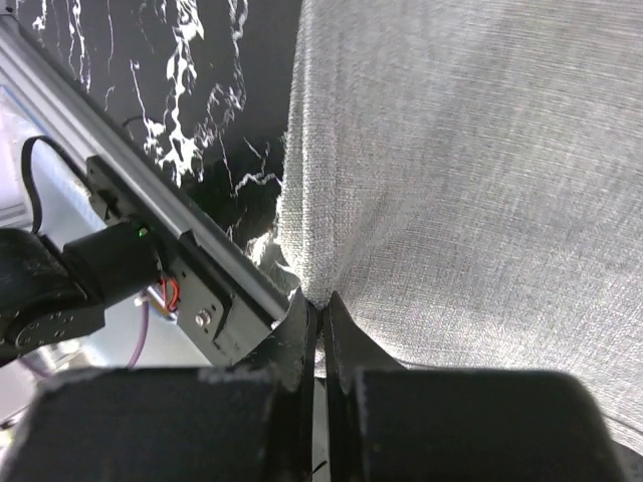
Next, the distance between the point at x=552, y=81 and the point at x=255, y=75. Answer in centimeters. 14.5cm
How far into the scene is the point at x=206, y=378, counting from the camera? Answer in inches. 1.3in
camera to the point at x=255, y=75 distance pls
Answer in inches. 8.3in
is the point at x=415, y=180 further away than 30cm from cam nope
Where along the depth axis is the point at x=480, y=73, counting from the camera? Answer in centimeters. 13.2cm
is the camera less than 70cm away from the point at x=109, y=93 yep
